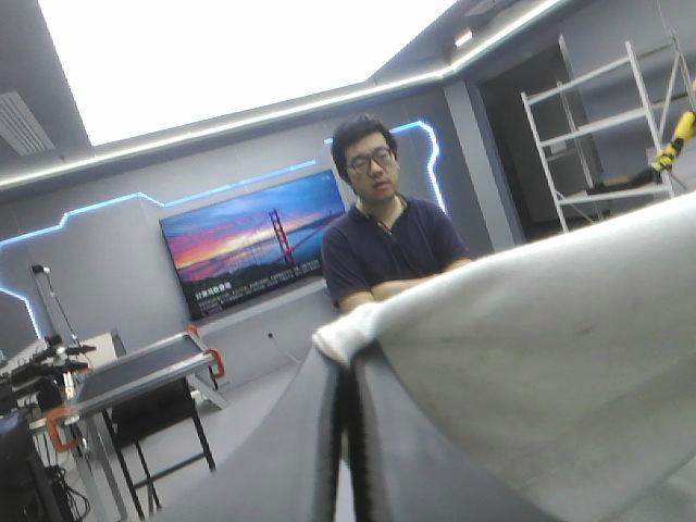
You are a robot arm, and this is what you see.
Operator: Ranking the surface at (681,106) and the surface at (211,231) by distance from the camera, which comes out farther?
Robot: surface at (211,231)
Operator: The surface at (305,402) and the surface at (630,138): which of them is farther from the lens?
Robot: surface at (630,138)
Operator: At what distance from the camera does the surface at (566,107) appear? Answer in meters.
Robot: 5.42
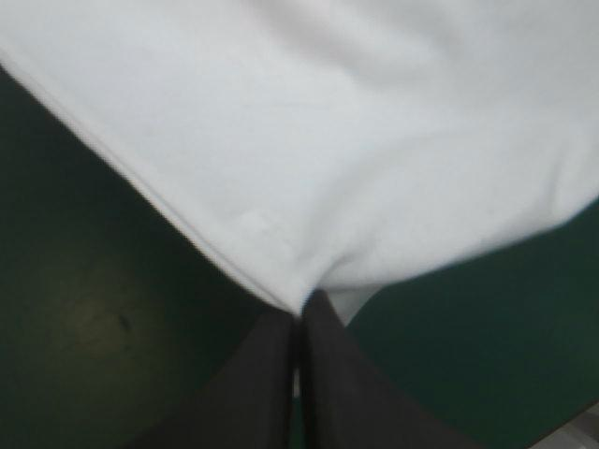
Operator: Ranking the surface at (440,304) and the surface at (238,412) by distance from the camera, which comes out farther?
Robot: surface at (440,304)
Operator: The surface at (432,430) and the surface at (59,416): which of them is farther from the lens?
Robot: surface at (59,416)
Operator: At what distance from the camera does the surface at (536,314) appear? Answer in meters.
Robot: 0.24
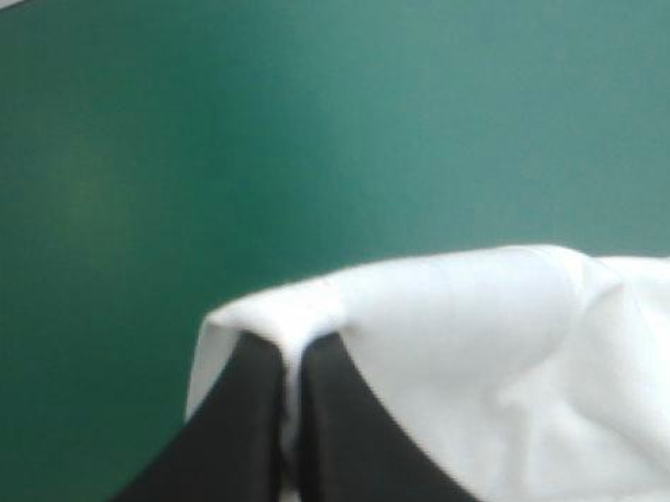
Operator: Ranking the surface at (504,238) and the surface at (238,408) by distance from the camera, which comes out farther?
Robot: surface at (504,238)
Operator: The surface at (125,2) and the surface at (293,259): which of them is farther from the lens?
Robot: surface at (125,2)
Operator: At what distance from the camera does the surface at (372,101) appear? Answer in meters.
Robot: 0.37
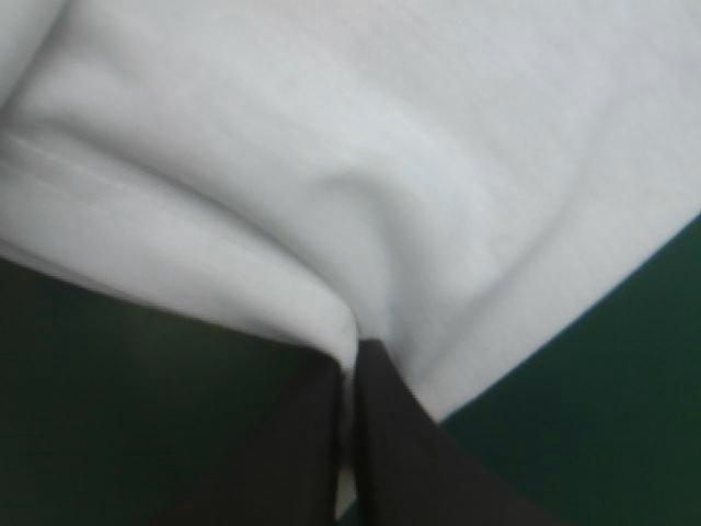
Operator: Ranking the surface at (139,121) and the surface at (389,487) by distance from the camera, which comes out farther?
Robot: surface at (139,121)
Operator: The surface at (283,300) and the surface at (616,476): which of them is farther from the lens?
Robot: surface at (616,476)
Operator: At what distance from the camera does the surface at (368,44) appear? Answer in meters.
Robot: 0.09
